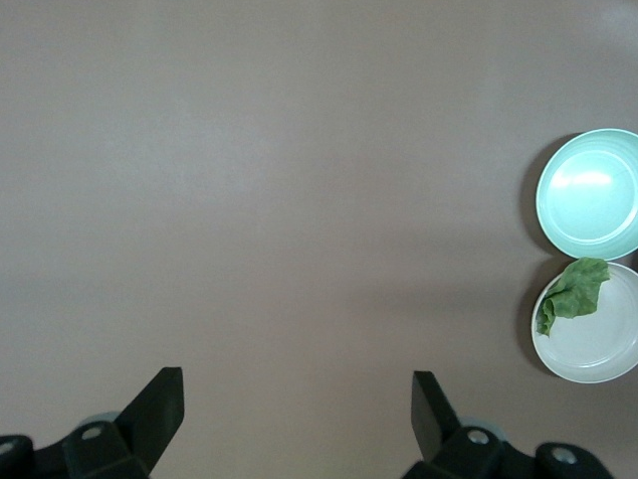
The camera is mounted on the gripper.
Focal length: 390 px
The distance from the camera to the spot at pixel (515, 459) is 10 centimetres.
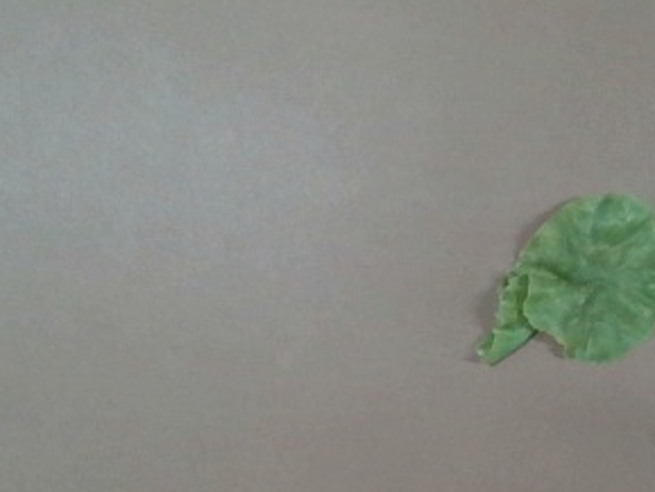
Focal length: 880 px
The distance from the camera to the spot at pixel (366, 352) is 61 centimetres.
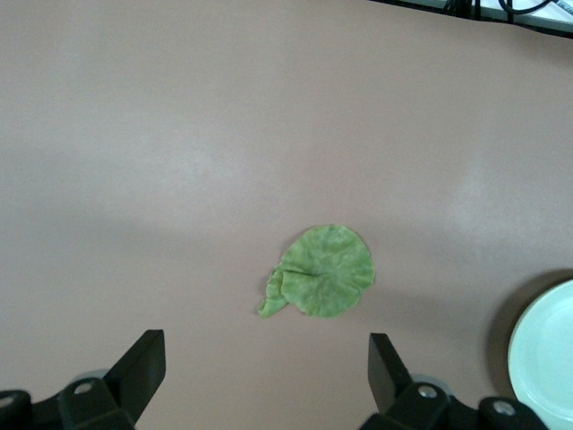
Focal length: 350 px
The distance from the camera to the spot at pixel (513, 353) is 40 centimetres.
